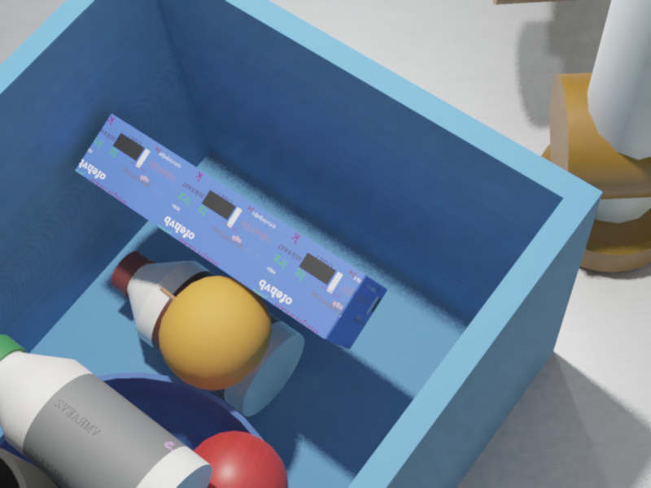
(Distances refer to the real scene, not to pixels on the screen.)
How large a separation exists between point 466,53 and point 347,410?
295 millimetres

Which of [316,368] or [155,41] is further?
[316,368]

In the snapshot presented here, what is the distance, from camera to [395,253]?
718 mm

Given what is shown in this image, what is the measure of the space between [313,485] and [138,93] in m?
0.27

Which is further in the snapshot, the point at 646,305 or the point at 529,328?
the point at 646,305

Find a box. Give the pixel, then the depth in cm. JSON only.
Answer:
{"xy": [233, 233], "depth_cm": 60.2}

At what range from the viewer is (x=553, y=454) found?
68.1cm

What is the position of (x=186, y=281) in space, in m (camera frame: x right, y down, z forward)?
(-0.088, 0.024, 0.685)

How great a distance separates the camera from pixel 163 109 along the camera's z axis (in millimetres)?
710

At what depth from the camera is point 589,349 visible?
2.327ft

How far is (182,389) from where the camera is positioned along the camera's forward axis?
61.7cm

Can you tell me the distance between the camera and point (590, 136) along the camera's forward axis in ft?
2.07

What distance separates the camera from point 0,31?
867mm

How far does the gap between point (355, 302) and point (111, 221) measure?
0.753 feet

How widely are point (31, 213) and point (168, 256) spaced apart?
133mm

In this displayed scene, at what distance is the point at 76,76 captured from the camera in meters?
0.61

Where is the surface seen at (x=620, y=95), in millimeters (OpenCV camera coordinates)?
(160, -81, 584)
